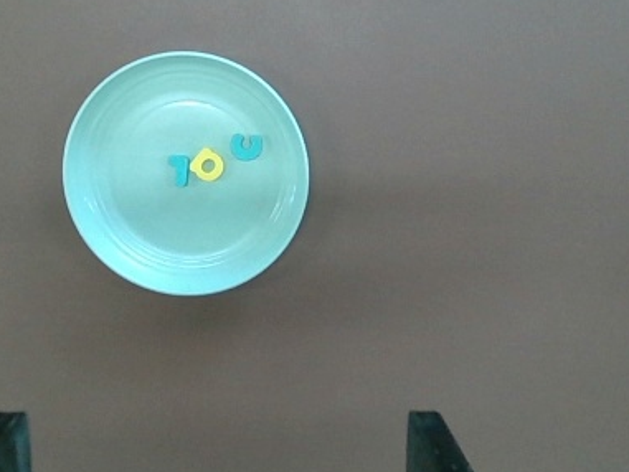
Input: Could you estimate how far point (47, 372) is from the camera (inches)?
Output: 22.1
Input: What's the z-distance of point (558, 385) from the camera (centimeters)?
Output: 59.5
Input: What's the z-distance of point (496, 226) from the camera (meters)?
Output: 0.557
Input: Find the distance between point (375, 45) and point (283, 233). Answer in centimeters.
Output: 17.0
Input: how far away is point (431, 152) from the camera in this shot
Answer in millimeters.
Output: 537
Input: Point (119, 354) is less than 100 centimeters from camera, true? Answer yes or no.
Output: yes
